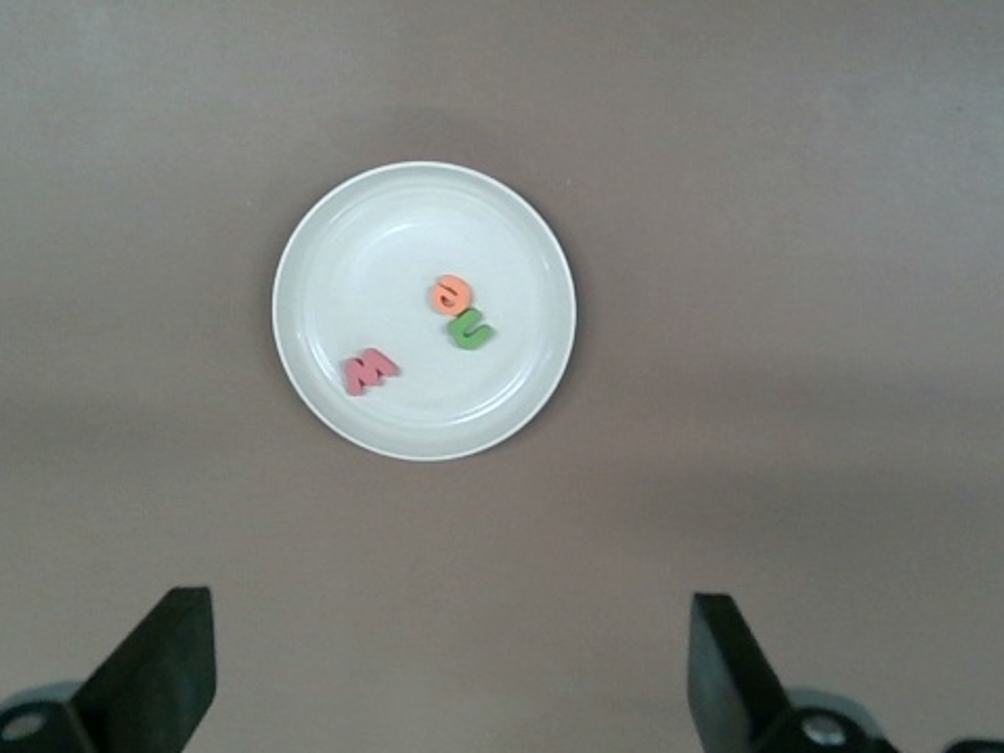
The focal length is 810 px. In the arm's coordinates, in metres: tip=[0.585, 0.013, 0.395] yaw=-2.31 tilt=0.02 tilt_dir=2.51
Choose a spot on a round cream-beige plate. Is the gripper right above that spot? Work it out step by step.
Round cream-beige plate: at (529, 366)
Going straight down, the gripper lands at: (490, 326)
Offset right in the picture ≈ 0.026 m
Offset up in the picture ≈ -0.026 m
Picture right, in the arm's axes = (cos(yaw), sin(yaw)) = (cos(-2.31), sin(-2.31)) = (-0.674, -0.739)
Picture up, in the arm's axes = (-sin(yaw), cos(yaw)) = (0.739, -0.674)
Move = offset right × picture right + offset up × picture up = 0.026 × (-0.674, -0.739) + (-0.026) × (0.739, -0.674) = (-0.037, -0.002) m
Target = tip + move = (0.585, 0.013) + (-0.037, -0.002) = (0.548, 0.011) m
Length of the move = √((-0.037)² + (-0.002)²) = 0.037 m
Lined up (within 0.02 m)? 0.037 ≥ 0.02, so no
